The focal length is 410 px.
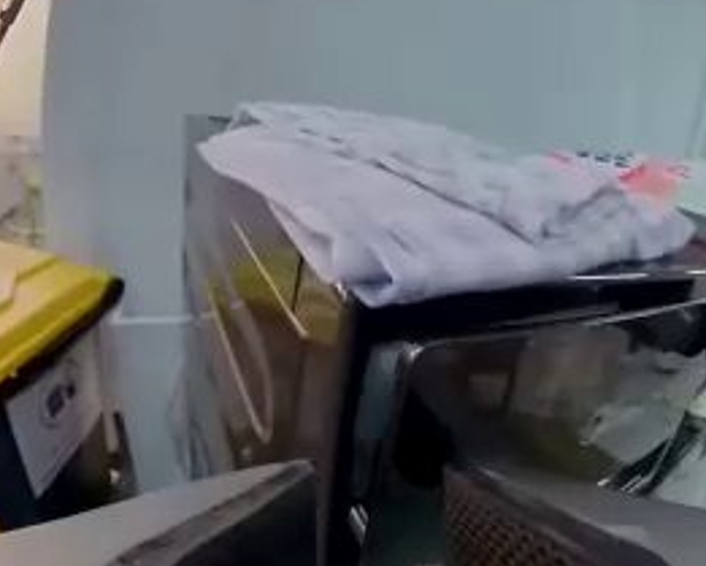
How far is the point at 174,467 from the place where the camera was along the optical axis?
840mm

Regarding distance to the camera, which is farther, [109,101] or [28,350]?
[109,101]

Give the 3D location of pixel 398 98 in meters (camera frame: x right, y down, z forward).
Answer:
(0.105, -0.428, 0.893)

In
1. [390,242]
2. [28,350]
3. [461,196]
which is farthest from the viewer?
[28,350]

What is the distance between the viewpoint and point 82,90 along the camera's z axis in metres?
0.627

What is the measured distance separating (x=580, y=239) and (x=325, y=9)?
2.729 ft

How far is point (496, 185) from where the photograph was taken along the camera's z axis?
134 millimetres

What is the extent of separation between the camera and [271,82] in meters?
0.769

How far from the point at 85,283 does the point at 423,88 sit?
82.9 cm

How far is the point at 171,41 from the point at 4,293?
1.726 feet

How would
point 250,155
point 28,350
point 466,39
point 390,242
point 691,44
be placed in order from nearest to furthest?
point 390,242
point 250,155
point 28,350
point 466,39
point 691,44

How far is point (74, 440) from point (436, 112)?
106.0cm

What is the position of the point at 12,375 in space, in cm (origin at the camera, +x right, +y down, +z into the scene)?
(-46.2, 12.8, 46.3)

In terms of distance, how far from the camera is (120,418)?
2.820ft

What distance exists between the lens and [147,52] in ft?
2.129

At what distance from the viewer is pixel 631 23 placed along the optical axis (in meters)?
1.091

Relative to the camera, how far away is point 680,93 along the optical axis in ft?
4.527

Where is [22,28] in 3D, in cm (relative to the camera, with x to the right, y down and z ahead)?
(-82.6, -62.0, 75.9)

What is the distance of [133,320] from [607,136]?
5.031 feet

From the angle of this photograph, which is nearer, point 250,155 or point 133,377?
point 250,155

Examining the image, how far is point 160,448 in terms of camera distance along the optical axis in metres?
0.805

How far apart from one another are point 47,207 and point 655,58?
1.968 m
